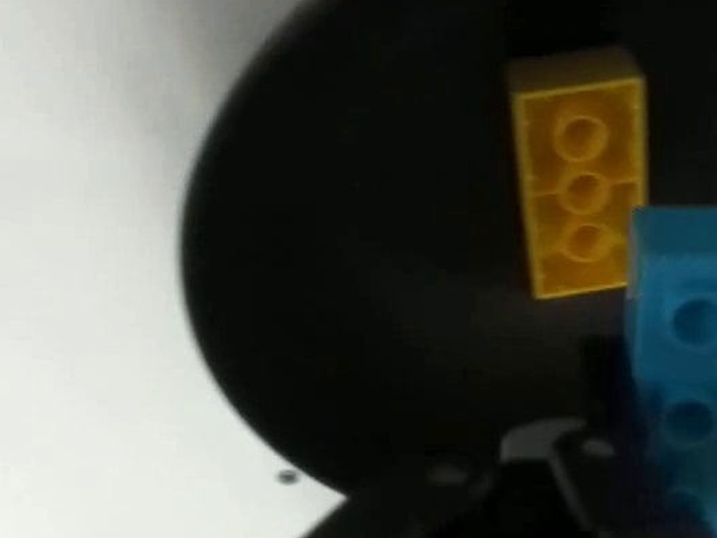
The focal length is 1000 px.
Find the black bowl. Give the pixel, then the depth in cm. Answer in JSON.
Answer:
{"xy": [343, 195], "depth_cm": 26.9}

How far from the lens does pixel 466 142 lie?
0.268 meters

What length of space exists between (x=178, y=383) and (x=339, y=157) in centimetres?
10.3

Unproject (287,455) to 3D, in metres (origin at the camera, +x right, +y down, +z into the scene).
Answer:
(-0.017, 0.046, 0.250)

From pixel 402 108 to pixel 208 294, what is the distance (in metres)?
0.072

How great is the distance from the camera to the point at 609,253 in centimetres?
25.2

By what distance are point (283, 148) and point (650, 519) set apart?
0.153m

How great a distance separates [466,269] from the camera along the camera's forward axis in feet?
0.952

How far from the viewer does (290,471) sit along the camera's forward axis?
1.144 ft

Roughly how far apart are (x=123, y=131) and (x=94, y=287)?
52mm

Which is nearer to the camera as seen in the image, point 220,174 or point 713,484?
point 713,484

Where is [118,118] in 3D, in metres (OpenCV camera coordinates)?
(-0.060, -0.038, 0.276)

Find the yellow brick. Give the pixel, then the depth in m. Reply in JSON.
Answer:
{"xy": [586, 195], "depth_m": 0.243}

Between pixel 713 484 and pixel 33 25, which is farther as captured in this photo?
pixel 33 25

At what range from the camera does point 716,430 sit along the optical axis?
13.9 centimetres

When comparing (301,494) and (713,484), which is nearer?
(713,484)

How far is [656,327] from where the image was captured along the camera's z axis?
0.451ft

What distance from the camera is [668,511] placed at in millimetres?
100

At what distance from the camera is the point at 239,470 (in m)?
0.348
